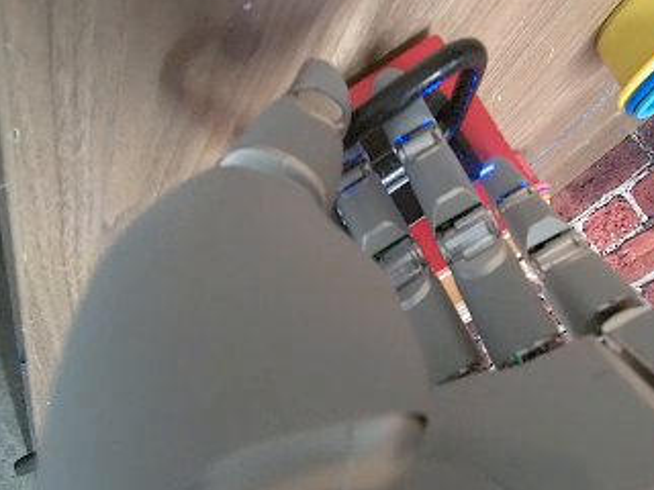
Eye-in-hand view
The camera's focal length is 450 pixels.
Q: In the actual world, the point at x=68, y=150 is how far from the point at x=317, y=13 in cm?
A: 9.6 centimetres.
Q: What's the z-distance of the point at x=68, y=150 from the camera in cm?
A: 17.6 centimetres.
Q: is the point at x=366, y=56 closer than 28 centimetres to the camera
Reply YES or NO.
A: YES.
